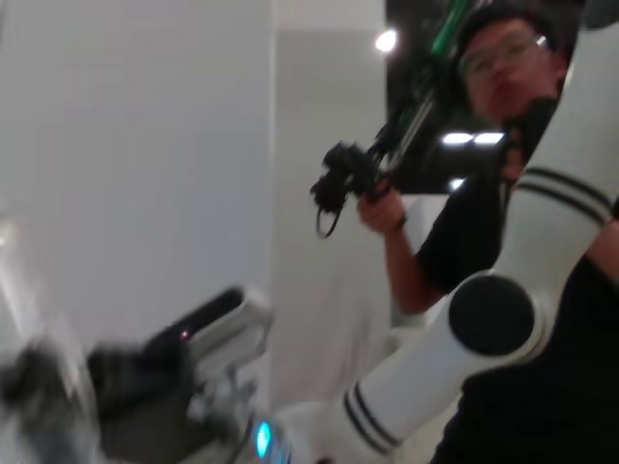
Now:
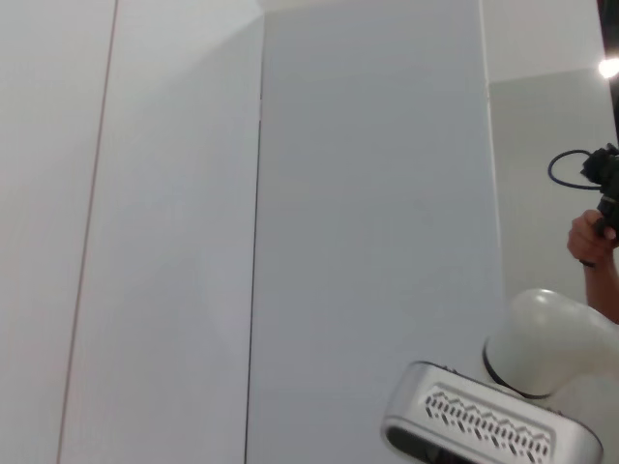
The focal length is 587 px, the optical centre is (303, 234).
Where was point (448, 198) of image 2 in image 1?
[221, 132]
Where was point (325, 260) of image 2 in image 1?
[74, 189]
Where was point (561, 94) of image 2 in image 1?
[339, 54]
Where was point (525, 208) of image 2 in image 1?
[298, 162]
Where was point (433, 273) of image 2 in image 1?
[200, 212]
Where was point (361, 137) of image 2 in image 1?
[128, 50]
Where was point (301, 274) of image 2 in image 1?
[42, 203]
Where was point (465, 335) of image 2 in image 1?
[228, 279]
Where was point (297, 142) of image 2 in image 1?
[47, 44]
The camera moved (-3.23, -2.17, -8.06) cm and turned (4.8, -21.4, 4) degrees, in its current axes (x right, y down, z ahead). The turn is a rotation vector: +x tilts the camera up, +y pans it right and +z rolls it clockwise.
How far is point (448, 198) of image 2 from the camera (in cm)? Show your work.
Match in image 1: (221, 132)
Lens distortion: small
Without the rotation = (221, 132) rotated by (-4.8, 21.4, -4) degrees = (438, 180)
Disparity in y = 180 - 198 = -18 px
Pixels from centre = 180 - 234 = -54 px
Depth = (focal length · move down - pixels from centre · move ahead) / disparity = (587 · (-2.17) - (-54) · (-8.06)) / (-18) = (-1273.79 - 435.24) / (-18) = -1709.03 / (-18) = 94.9 cm
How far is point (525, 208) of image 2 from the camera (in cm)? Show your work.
Match in image 1: (298, 162)
Lens distortion: small
Without the rotation = (298, 162) rotated by (-4.8, 21.4, -4) degrees = (523, 201)
Disparity in y = 201 - 208 = -7 px, too small to triangulate
Depth ≈ 209.4 cm
